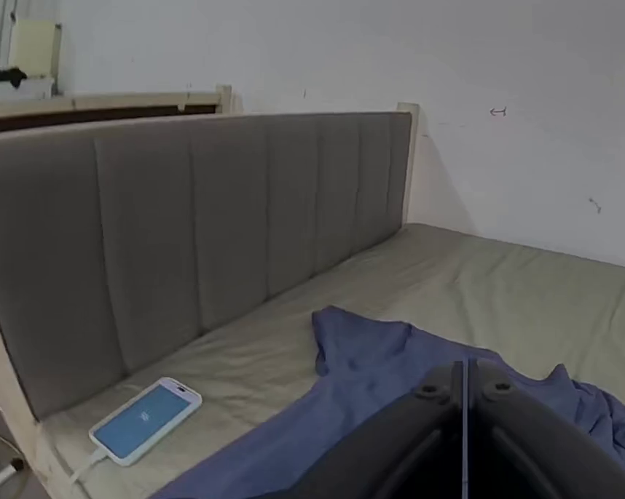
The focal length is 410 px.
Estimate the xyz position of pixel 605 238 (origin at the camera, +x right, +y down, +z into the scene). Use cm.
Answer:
(82.7, -1.3, 97.5)

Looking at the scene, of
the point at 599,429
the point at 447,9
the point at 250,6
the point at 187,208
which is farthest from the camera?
the point at 250,6

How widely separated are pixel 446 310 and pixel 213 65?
1516 mm

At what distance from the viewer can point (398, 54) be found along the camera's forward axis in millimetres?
1207

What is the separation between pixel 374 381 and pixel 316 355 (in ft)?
0.392

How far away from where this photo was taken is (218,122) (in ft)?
2.111

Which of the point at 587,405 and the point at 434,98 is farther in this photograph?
the point at 434,98

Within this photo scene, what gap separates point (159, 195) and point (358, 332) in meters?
0.381

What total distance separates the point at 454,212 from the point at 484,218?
0.100 meters

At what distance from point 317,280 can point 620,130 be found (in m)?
0.898

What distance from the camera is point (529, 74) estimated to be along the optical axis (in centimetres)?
97.7

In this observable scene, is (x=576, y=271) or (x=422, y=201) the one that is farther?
(x=422, y=201)

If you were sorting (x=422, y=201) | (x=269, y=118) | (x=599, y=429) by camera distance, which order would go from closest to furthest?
(x=599, y=429)
(x=269, y=118)
(x=422, y=201)

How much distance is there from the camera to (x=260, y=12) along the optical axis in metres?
1.510

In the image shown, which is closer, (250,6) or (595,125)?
(595,125)

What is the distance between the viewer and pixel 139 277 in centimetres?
59.1

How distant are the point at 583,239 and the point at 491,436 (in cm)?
119.8

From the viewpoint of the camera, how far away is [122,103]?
1464 mm

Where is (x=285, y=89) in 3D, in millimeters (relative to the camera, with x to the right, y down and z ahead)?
(-129, -600, 1526)

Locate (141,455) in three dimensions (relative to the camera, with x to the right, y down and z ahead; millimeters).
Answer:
(-228, 250, 465)

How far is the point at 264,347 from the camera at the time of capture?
0.696m

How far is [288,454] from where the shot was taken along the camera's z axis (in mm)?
470

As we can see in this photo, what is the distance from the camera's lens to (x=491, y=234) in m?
1.195
